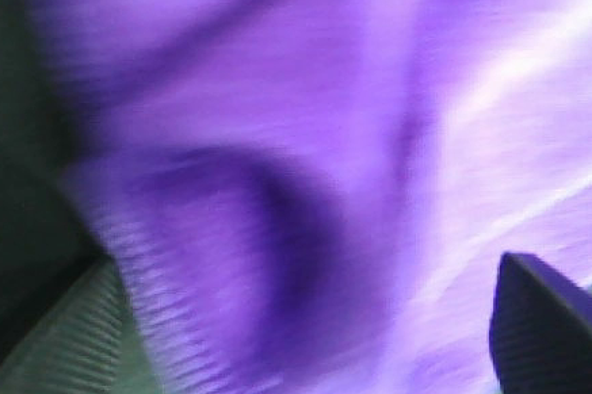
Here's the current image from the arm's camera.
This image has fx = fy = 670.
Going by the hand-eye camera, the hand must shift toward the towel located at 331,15 up.
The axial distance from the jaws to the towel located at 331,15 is 0.6 inches.
